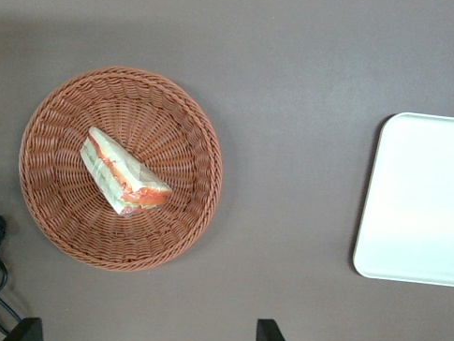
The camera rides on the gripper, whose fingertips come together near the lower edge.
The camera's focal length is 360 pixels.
Along the gripper's own axes, the sandwich is offset from the fingertips by 5.8 cm left, 4.5 cm up and 31.2 cm forward.
With respect to the fingers, the basket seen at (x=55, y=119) is located on the left.
Depth-wise, along the approach, the basket lies in front of the fingers by 38.7 cm.
In the eye-in-hand camera, the up/down gap between the gripper's aim and the basket is 11.9 cm up.
